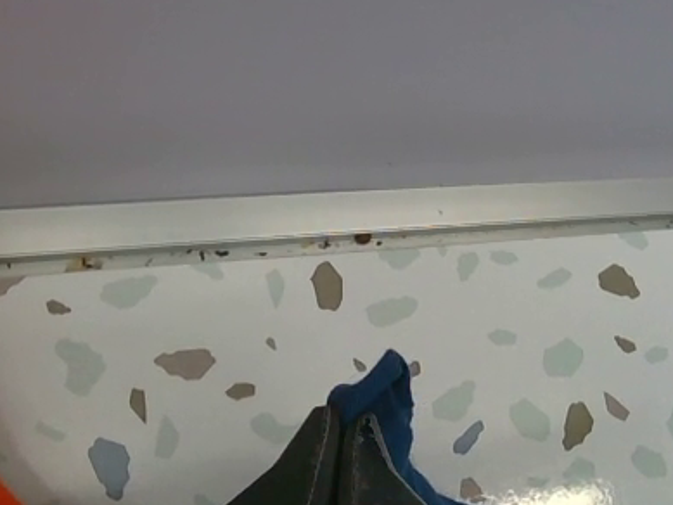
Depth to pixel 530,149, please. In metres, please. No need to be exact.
0.29 metres, roughly.
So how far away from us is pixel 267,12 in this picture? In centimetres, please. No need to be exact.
About 20 centimetres.
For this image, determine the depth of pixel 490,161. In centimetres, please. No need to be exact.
Estimated at 30 centimetres.
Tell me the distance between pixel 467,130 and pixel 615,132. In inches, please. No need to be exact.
Close to 3 inches.
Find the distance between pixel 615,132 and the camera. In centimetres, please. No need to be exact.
It's about 29 centimetres away.
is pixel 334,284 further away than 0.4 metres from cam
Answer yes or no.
No.
